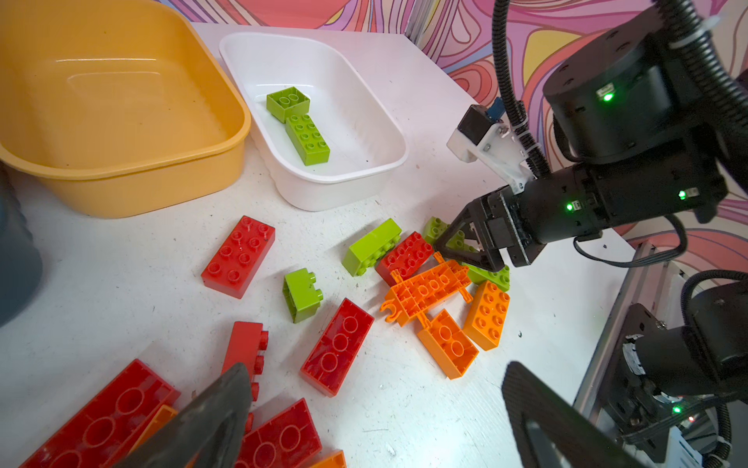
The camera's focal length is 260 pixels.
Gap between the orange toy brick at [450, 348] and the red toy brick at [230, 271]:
15 centimeters
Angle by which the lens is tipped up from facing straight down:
39°
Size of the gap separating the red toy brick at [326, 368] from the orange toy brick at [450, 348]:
5 centimeters
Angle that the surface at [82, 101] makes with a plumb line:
89°
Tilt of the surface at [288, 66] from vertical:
11°
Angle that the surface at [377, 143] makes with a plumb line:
5°
